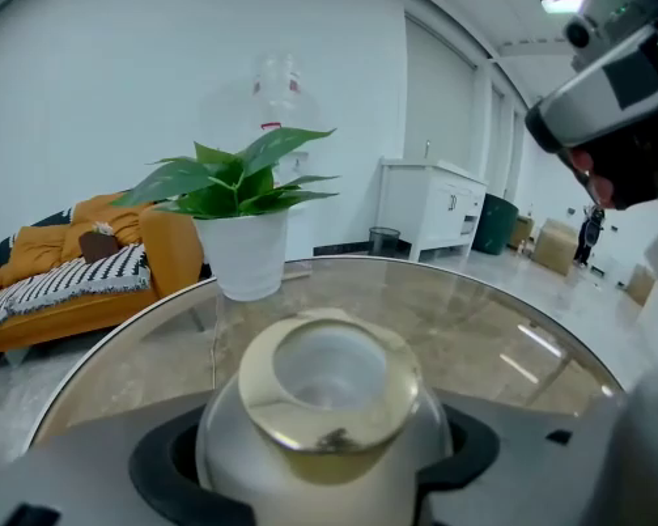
<question>Does this frame include the sofa?</question>
<answer>Yes.</answer>
<question>Is the surface at (366, 107) in excess of 3 metres from the lens?</question>
<answer>No.</answer>
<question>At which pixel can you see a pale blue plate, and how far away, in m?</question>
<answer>Not found.</answer>
